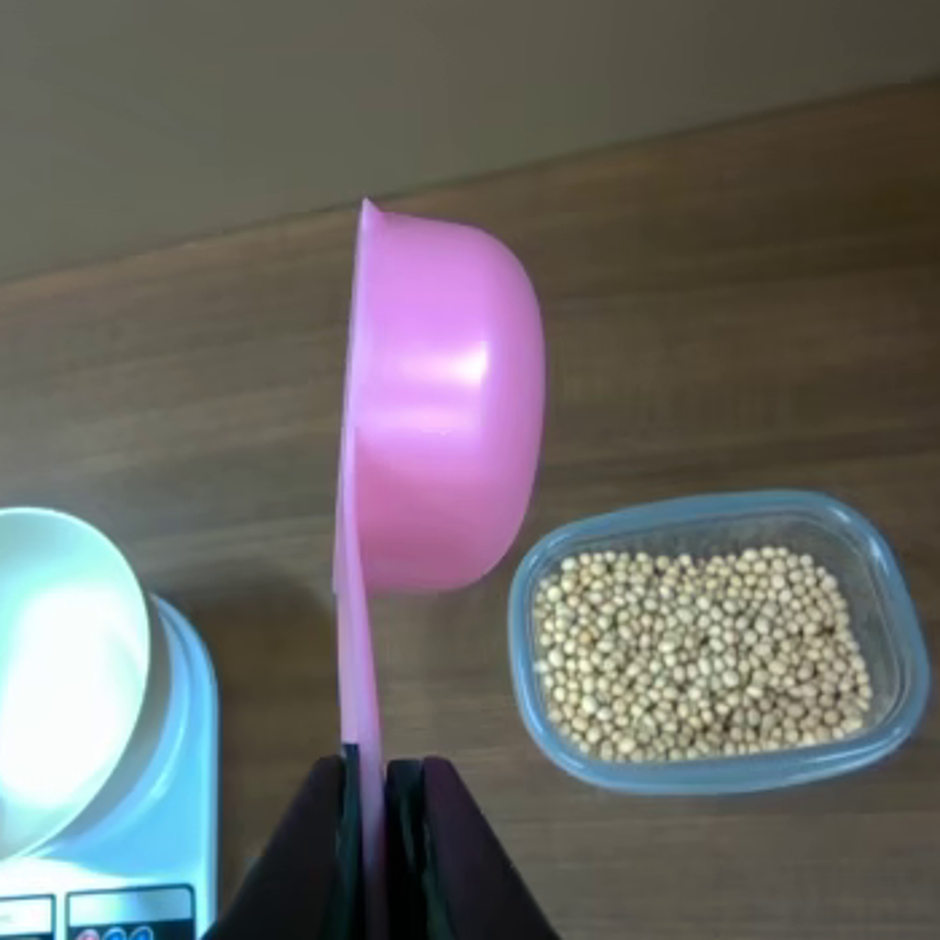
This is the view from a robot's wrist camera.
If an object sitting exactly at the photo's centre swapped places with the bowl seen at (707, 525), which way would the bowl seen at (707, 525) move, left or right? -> Left
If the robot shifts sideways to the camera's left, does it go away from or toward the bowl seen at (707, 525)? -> Away from
